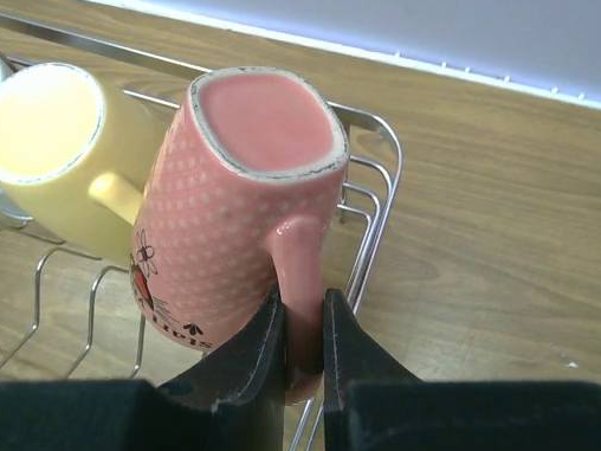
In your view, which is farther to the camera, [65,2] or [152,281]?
[65,2]

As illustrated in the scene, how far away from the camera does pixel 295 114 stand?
0.422 ft

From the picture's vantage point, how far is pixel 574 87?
0.298 m

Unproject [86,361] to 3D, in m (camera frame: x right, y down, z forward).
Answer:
(-0.138, 0.088, 0.304)

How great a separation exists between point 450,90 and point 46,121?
243mm

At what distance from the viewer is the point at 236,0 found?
344mm

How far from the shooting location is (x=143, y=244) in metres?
0.152

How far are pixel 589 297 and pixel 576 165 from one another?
8.5cm

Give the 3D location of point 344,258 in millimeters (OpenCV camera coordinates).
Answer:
(28, 21, 295)

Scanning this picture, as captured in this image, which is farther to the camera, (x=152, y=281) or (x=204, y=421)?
(x=152, y=281)

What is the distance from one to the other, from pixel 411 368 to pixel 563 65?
0.705 ft

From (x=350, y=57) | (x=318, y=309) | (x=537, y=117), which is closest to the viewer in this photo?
(x=318, y=309)

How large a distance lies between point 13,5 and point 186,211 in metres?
0.375

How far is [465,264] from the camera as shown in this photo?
282 millimetres

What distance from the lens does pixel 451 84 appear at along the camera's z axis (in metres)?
0.316

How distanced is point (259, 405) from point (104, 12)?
0.389 m

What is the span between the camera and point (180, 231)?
13.3 cm

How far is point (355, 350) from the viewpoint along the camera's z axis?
0.093 metres

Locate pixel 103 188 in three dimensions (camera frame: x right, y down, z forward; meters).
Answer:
(-0.082, -0.015, 0.198)

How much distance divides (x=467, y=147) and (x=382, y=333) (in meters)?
0.134

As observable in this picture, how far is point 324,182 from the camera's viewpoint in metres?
0.123

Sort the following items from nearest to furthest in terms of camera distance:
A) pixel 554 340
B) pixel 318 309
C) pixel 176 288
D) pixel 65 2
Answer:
pixel 318 309, pixel 176 288, pixel 554 340, pixel 65 2

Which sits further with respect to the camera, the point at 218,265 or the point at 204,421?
the point at 218,265
